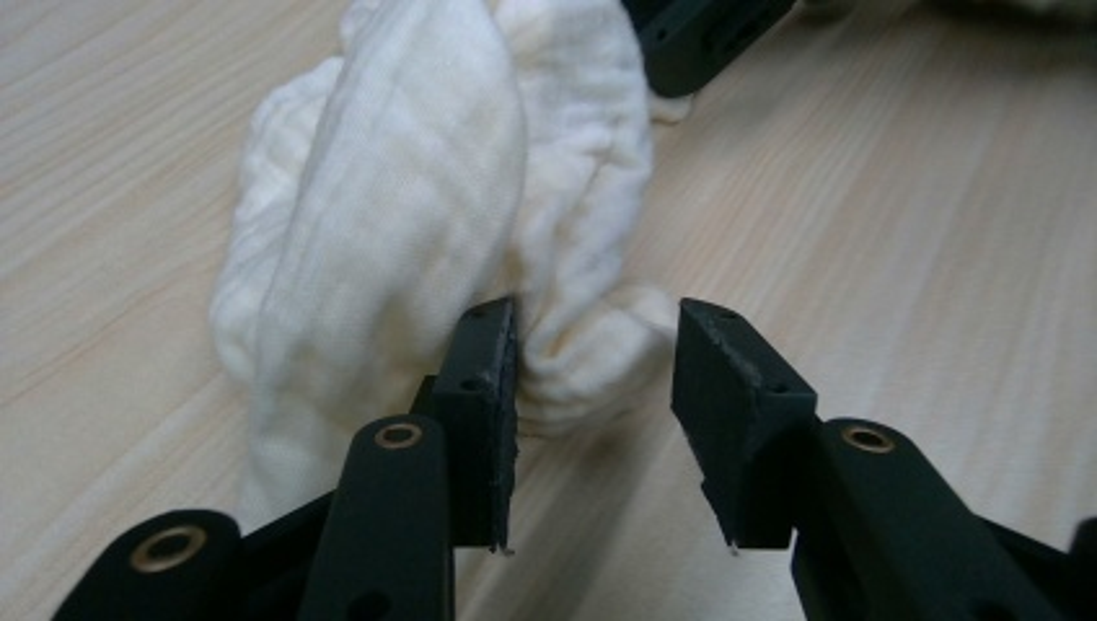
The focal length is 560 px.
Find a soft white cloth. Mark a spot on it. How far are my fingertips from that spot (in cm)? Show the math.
Where the fingertips would meet: at (596, 348), depth ≈ 11.4 cm
Soft white cloth: at (446, 164), depth ≈ 9.5 cm
Forward = object depth − fingertip depth = 9.5 − 11.4 = -1.9 cm
Right of the fingertips ≈ -2.7 cm
Down from the fingertips ≈ -3.2 cm
Total distance = √(forward² + right² + down²) = √((-1.9)² + (-2.7)² + (-3.2)²) = 4.6 cm
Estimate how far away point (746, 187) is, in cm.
15.8
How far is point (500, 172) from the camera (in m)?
0.098
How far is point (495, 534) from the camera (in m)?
0.074
